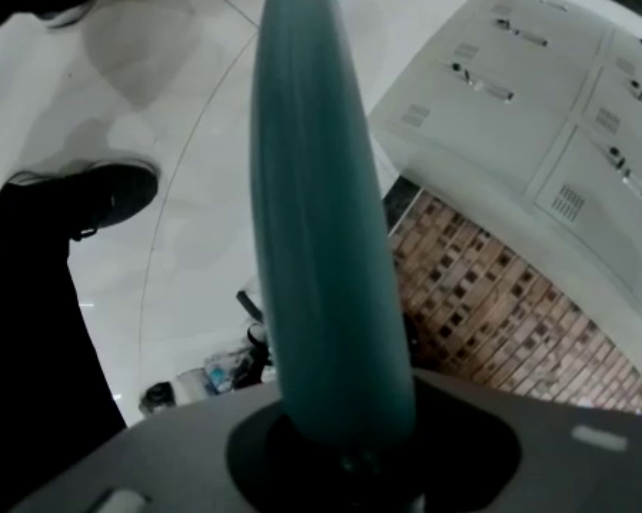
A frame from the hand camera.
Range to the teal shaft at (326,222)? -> 0.073 metres
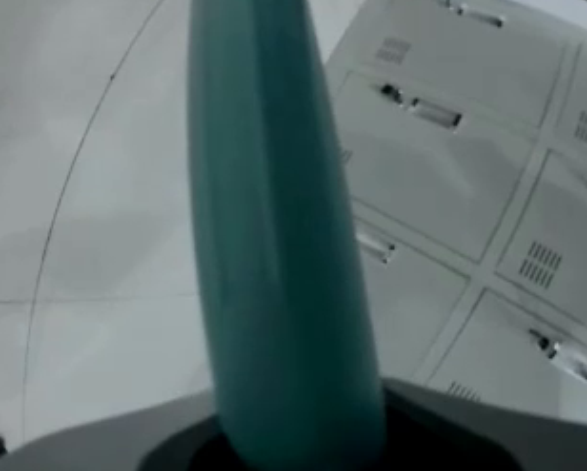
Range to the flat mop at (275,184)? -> 0.076 metres
